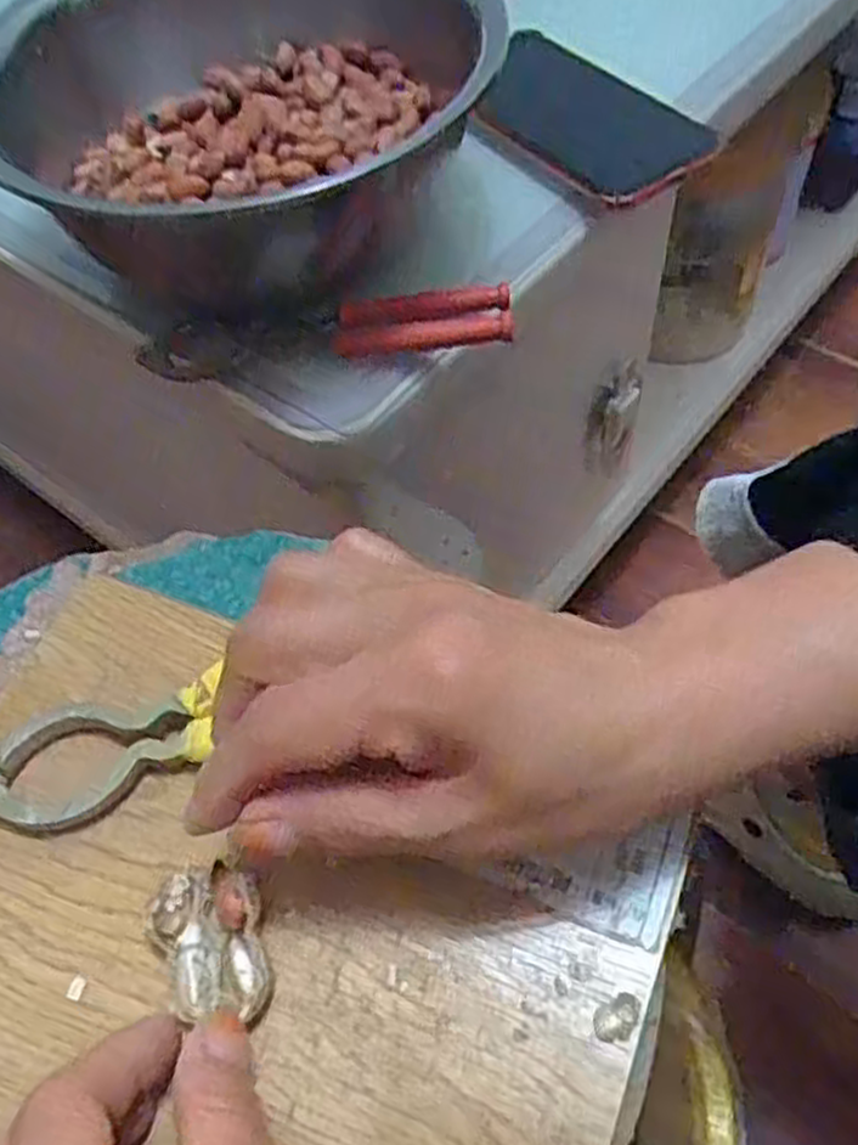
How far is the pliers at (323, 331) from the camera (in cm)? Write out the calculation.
Edges: (136, 357), (511, 312)
True size across the view ≈ 16.4 cm
Size in pixels = √((511 − 136)² + (357 − 312)²) = 378 px
Focal length ≈ 920 px
Distance from the camera = focal length × true size / size in pixels = 920 × 16.4 / 378 = 39.9 cm
